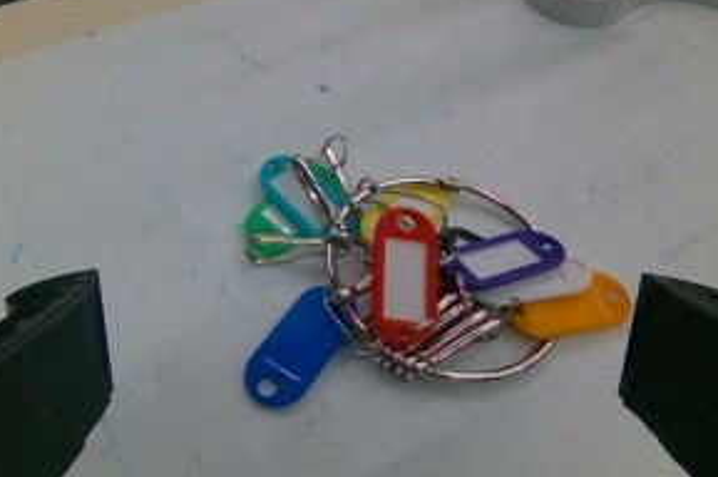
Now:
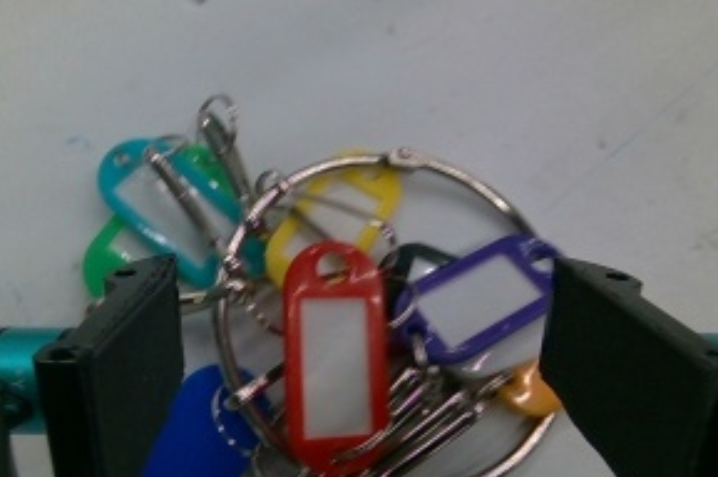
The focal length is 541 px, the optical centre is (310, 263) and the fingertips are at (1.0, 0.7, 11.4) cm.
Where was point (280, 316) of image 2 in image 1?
[371, 253]
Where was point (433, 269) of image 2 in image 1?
[469, 242]
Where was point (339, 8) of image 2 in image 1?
[413, 100]
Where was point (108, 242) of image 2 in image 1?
[261, 212]
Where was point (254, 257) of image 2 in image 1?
[353, 227]
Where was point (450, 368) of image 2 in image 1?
[478, 296]
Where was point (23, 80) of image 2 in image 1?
[213, 124]
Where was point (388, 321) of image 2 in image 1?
[438, 260]
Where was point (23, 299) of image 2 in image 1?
[204, 241]
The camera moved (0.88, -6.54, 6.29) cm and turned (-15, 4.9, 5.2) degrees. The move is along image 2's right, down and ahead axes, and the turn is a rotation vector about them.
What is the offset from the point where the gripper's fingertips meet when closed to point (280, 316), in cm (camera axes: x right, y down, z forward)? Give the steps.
In image 1: (371, 253)
Lens distortion: small
Without the rotation = (371, 253) rotated by (15, -4.9, -5.2) degrees = (318, 104)
Parallax in y = 104 - 316 = -212 px
Pixels from centre = 104 - 263 = -159 px
Depth = (focal length × move down - pixels from centre × move ahead) / parallax = (541 × (-6.54) - (-159) × 6.29) / (-212) = (-3538.14 - (-1000.11)) / (-212) = -2538.03 / (-212) = 12.0 cm
Right of the camera = (x - centre x) × depth / focal length = (280 - 310) × 12.0 / 541 = -0.7 cm
Down from the camera = (y - centre y) × depth / focal length = (316 - 263) × 12.0 / 541 = 1.2 cm
From the fingertips = (right, down, depth) - fingertips = (-0.7, 1.2, 12.0) - (1.0, 0.7, 11.4) = (-1.7, 0.5, 0.6) cm
Between the fingers? yes
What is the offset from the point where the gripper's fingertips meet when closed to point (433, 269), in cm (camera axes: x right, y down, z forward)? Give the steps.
In image 1: (469, 242)
Lens distortion: small
Without the rotation = (469, 242) rotated by (15, -4.9, -5.2) degrees = (417, 84)
Parallax in y = 84 - 269 = -185 px
Pixels from centre = 84 - 263 = -179 px
Depth = (focal length × move down - pixels from centre × move ahead) / parallax = (541 × (-6.54) - (-179) × 6.29) / (-185) = (-3538.14 - (-1125.91)) / (-185) = -2412.23 / (-185) = 13.0 cm
Right of the camera = (x - centre x) × depth / focal length = (433 - 310) × 13.0 / 541 = 3.0 cm
Down from the camera = (y - centre y) × depth / focal length = (269 - 263) × 13.0 / 541 = 0.1 cm
From the fingertips = (right, down, depth) - fingertips = (3.0, 0.1, 13.0) - (1.0, 0.7, 11.4) = (2.0, -0.6, 1.6) cm
Between the fingers? no
